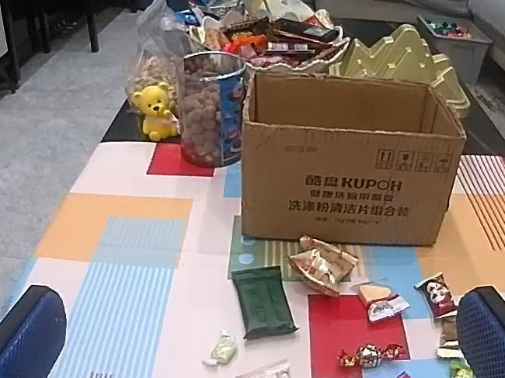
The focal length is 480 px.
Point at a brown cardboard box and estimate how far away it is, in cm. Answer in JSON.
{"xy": [342, 161], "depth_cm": 48.5}
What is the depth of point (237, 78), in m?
0.623
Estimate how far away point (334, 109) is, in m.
0.611
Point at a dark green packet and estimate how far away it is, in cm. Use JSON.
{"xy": [259, 286], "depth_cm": 48.5}
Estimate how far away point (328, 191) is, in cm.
50.6
